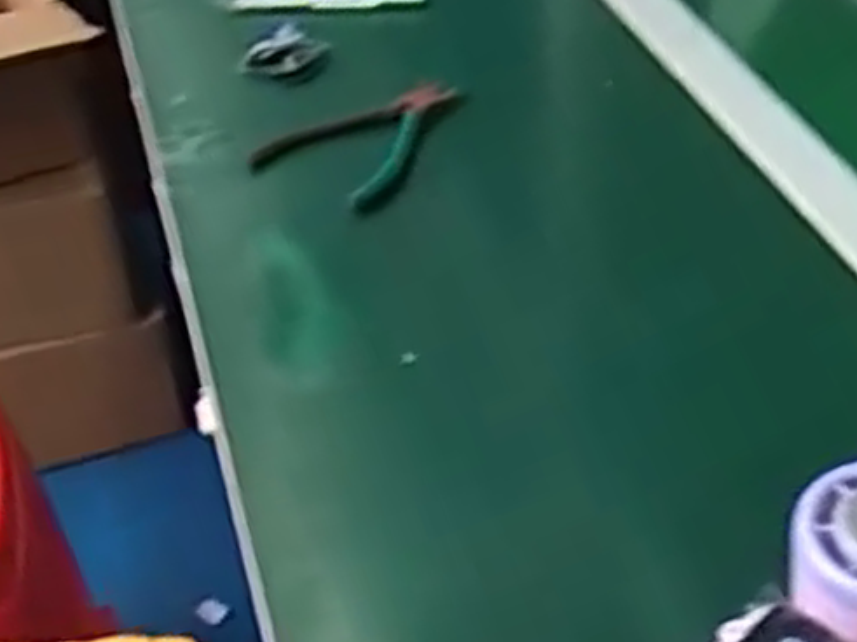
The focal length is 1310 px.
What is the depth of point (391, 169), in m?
0.697
